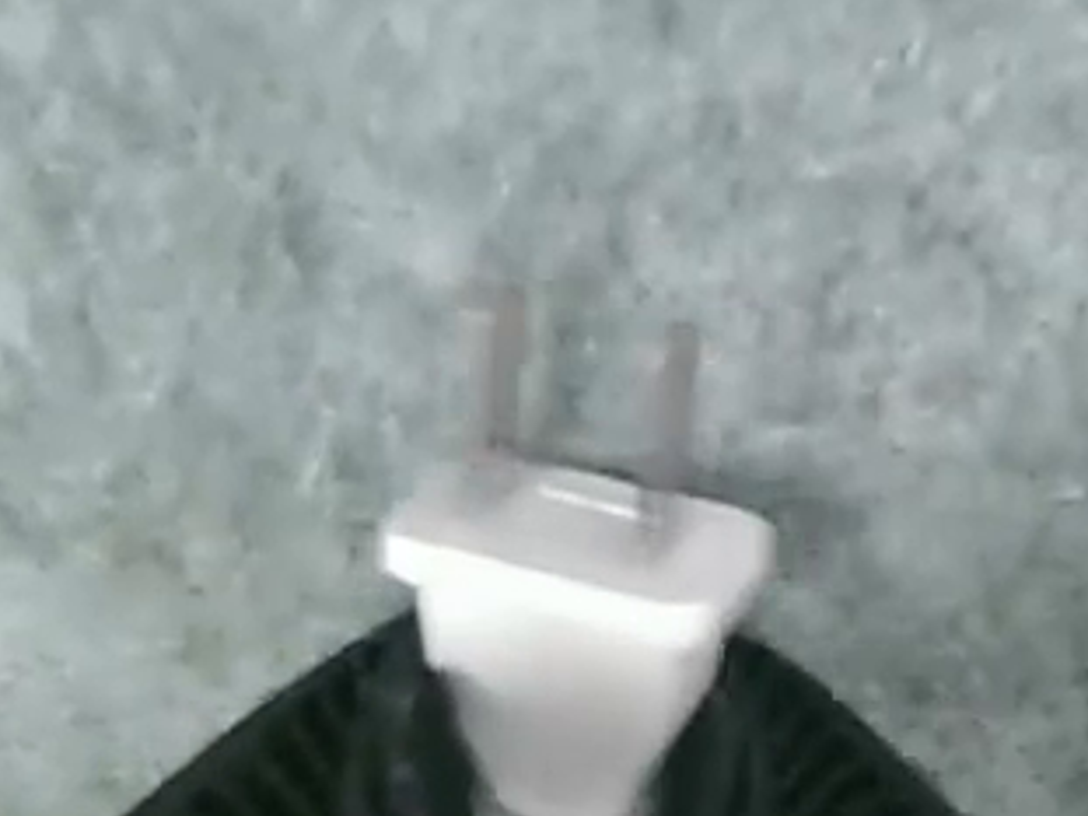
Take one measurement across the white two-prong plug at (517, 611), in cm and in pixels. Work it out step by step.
Actual size ≈ 2.4 cm
Edge pixels: (384, 558), (709, 687)
Size in pixels = sqrt((709 - 384)^2 + (687 - 558)^2) = 350 px
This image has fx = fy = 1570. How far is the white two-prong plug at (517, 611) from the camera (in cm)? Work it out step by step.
Distance = focal length * actual size / size in pixels = 1570 * 2.4 / 350 = 10.8 cm
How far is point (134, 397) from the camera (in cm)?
11.0
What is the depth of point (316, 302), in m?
0.108
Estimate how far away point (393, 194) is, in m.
0.105
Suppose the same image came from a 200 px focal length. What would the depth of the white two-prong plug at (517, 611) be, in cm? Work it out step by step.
Distance = focal length * actual size / size in pixels = 200 * 2.4 / 350 = 1.4 cm
